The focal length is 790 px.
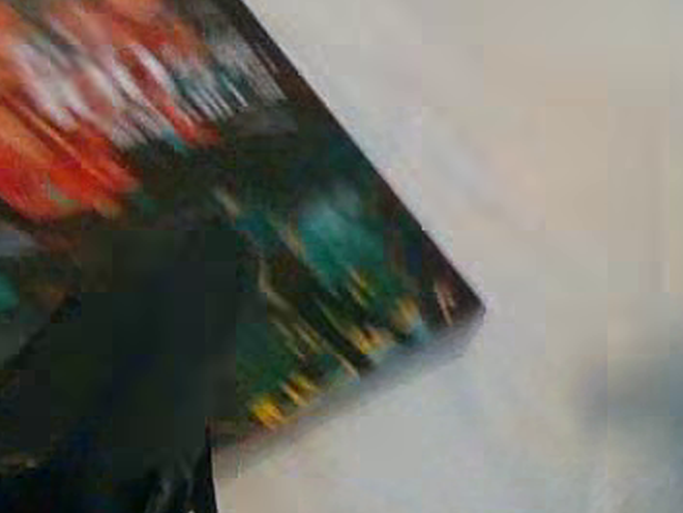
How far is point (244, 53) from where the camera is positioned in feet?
0.931

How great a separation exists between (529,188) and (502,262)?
4.1cm

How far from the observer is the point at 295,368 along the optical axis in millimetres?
221

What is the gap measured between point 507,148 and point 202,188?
12.7cm

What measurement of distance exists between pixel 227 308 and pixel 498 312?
0.175 m

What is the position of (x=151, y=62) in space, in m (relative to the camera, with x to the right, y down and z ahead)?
(-0.064, -0.066, 0.269)

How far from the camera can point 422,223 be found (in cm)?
27.1

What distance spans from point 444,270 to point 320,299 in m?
0.044

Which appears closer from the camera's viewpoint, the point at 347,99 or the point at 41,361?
the point at 41,361

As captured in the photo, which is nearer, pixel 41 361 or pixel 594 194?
pixel 41 361

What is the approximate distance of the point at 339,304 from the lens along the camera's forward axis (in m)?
0.234

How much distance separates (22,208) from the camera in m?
0.229

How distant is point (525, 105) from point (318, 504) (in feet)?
0.632

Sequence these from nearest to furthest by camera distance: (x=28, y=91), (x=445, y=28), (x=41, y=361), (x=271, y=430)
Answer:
(x=41, y=361) → (x=271, y=430) → (x=28, y=91) → (x=445, y=28)

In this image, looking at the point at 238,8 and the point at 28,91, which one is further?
the point at 238,8

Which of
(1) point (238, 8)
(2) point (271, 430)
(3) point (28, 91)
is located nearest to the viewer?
(2) point (271, 430)

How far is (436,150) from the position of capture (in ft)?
0.974

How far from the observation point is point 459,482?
223mm

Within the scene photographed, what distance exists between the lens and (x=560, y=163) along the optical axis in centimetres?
30.9

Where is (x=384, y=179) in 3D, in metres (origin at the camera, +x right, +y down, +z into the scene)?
(0.015, -0.026, 0.267)

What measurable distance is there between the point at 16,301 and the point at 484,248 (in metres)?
0.146

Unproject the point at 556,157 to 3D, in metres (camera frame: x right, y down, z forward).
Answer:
(0.087, -0.040, 0.311)

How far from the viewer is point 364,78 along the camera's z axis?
313mm
